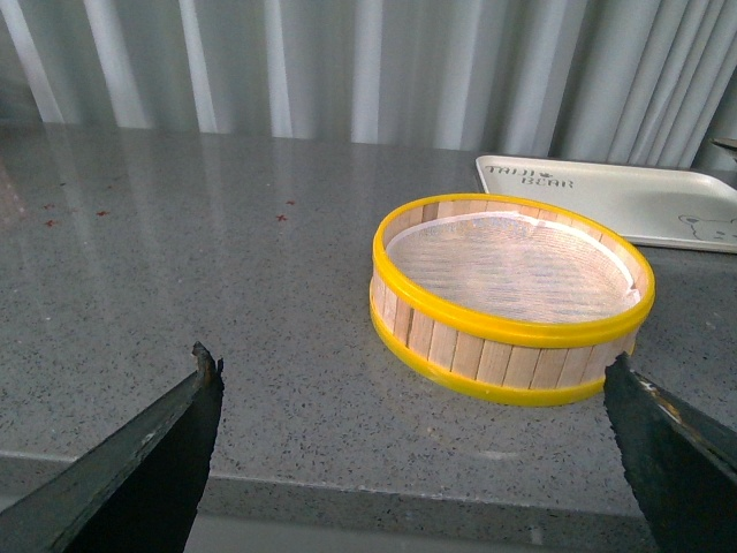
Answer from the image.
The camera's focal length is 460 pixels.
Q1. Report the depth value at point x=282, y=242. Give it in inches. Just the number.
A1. 19.5

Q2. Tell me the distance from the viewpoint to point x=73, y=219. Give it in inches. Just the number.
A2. 20.5

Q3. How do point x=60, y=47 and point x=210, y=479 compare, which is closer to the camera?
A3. point x=210, y=479

